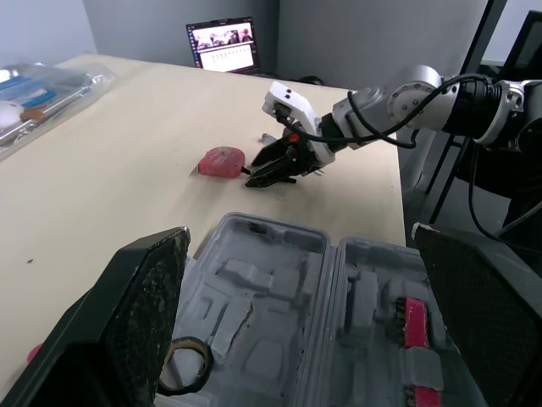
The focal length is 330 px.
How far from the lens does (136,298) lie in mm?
66

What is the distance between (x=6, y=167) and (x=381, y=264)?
490 millimetres

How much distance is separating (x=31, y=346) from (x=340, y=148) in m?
0.354

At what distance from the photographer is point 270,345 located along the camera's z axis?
0.259 m

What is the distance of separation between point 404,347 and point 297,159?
0.769 feet

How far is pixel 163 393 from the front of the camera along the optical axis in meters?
0.227

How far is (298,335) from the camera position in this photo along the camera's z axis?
262mm

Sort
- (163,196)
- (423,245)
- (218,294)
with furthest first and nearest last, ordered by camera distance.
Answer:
(163,196) > (218,294) > (423,245)

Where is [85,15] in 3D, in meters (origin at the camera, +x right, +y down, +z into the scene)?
(-0.493, -0.474, 0.859)

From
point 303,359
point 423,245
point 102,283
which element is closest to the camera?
point 102,283

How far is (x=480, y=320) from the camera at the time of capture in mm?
72

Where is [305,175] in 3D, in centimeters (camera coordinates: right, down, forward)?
(3.8, -3.3, 44.0)

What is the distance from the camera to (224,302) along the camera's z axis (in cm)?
28.6

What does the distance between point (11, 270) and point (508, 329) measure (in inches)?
15.27

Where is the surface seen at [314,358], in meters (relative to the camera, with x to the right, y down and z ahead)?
(0.028, 0.115, 0.244)

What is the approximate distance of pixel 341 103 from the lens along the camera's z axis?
0.395 meters

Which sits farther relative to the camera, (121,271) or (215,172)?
(215,172)

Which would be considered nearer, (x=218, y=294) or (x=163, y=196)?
(x=218, y=294)

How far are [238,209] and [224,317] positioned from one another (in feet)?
0.487

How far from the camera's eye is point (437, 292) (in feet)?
0.302

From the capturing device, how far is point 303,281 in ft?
0.997

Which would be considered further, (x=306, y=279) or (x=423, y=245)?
(x=306, y=279)

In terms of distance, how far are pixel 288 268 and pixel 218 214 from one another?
0.113 m
